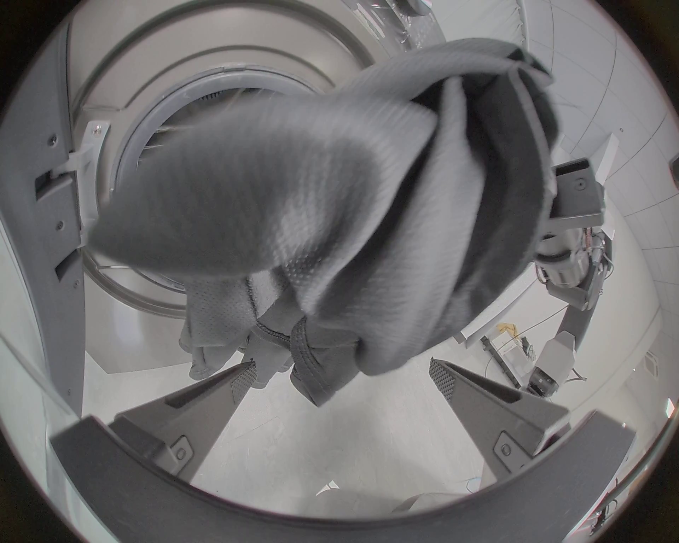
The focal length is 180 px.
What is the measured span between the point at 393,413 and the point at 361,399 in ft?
0.57

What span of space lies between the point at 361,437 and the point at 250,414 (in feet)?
1.24

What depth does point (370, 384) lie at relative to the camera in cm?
68.9

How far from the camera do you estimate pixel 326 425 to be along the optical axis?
1.548 feet

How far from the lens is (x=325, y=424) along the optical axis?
0.47 meters

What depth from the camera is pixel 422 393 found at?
0.81 m

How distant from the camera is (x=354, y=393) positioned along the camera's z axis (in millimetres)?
618

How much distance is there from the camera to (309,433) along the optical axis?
0.43m

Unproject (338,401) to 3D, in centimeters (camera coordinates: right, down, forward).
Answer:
(-0.1, 46.1, 56.1)

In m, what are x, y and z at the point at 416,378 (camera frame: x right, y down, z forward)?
(0.425, 0.599, 0.875)

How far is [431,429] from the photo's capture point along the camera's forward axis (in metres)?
0.65

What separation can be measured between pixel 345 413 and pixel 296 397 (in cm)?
18.7

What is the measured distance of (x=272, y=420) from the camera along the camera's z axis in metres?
0.40

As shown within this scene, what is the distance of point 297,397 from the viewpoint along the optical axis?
1.638ft

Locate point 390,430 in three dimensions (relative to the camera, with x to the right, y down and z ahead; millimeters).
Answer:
(204, 625, 560)
